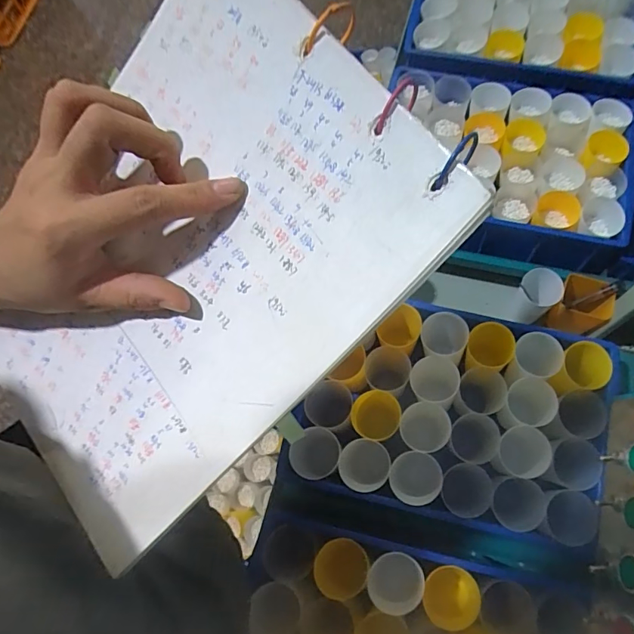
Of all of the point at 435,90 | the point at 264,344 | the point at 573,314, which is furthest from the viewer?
the point at 435,90

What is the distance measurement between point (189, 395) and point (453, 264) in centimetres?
57.1

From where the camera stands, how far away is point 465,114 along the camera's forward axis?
69.0 cm

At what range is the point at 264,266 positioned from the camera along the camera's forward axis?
226 millimetres

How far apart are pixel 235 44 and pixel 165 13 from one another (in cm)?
5.6

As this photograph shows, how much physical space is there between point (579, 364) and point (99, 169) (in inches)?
22.46

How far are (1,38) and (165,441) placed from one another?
6.432ft

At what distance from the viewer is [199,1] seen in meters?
0.238

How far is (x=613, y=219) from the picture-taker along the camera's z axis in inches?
23.98

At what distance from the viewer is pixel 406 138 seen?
0.184 metres

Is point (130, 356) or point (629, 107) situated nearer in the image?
point (130, 356)

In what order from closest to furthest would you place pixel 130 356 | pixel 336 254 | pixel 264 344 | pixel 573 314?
pixel 336 254
pixel 264 344
pixel 130 356
pixel 573 314

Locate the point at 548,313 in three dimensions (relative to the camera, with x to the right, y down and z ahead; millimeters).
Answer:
(366, -5, 645)

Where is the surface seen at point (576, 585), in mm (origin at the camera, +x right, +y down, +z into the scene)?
(294, 304, 441)

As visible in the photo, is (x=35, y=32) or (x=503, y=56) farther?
(x=35, y=32)

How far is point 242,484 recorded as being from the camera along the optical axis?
1030 mm

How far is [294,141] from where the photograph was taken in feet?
0.702

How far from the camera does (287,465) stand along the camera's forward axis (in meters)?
0.545

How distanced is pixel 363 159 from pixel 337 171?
13 millimetres

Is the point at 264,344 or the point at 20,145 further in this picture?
the point at 20,145

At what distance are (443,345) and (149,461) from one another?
1.442ft

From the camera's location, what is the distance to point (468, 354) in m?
0.584

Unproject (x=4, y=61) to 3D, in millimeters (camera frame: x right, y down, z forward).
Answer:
(-1002, -832, 1693)
